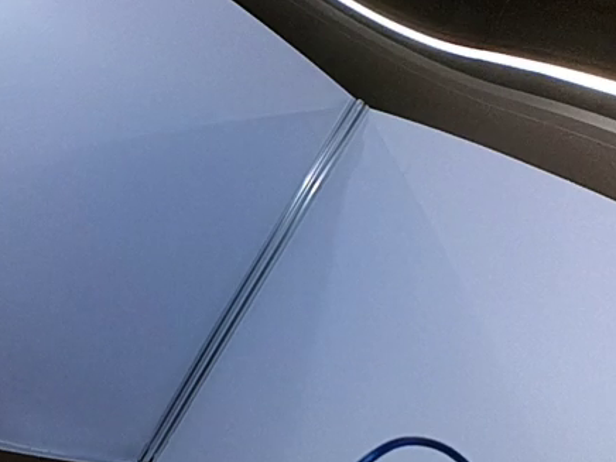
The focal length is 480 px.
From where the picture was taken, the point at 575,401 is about 0.498 metres away.
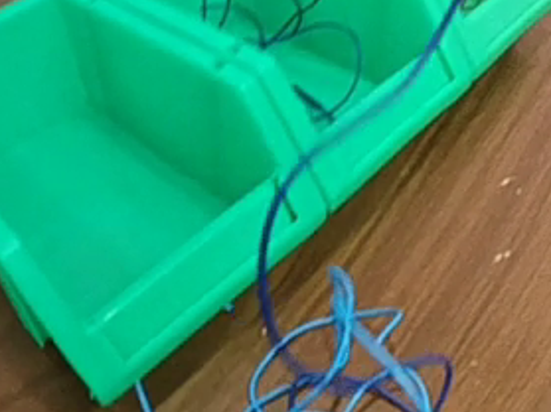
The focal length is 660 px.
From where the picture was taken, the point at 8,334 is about 0.269 metres away.
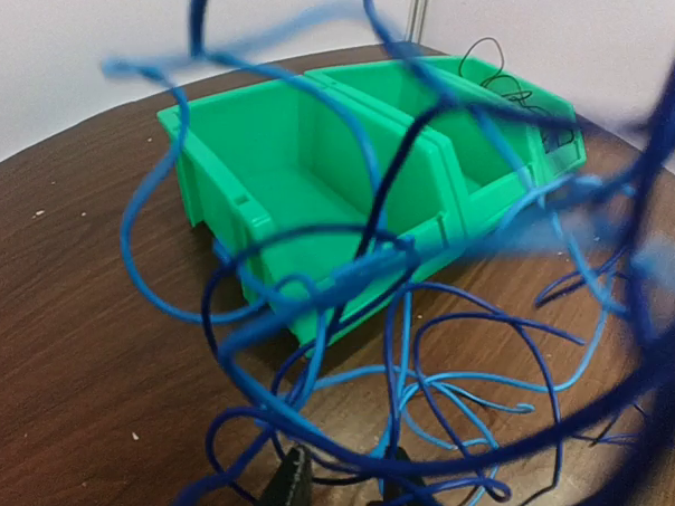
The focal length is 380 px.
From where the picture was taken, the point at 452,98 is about 0.305 metres away.
